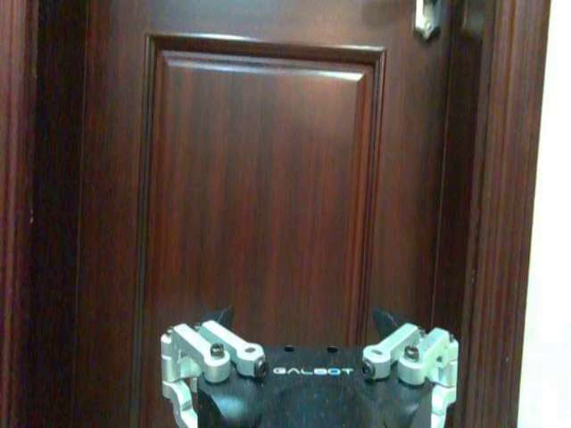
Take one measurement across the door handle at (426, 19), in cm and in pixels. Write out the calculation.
Real size ≈ 4.6 cm
Edge pixels: (414, 19), (440, 20)
Size in pixels = √((440 - 414)² + (20 - 19)²) = 26 px
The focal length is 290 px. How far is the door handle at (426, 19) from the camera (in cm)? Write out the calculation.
Distance from the camera = focal length × real size / size in pixels = 290 × 4.6 / 26 = 51.3 cm
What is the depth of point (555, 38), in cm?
42.8
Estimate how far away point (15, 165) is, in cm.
44.9
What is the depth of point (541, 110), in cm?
40.4
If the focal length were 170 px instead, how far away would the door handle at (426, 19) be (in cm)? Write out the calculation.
Distance from the camera = focal length × real size / size in pixels = 170 × 4.6 / 26 = 30.1 cm
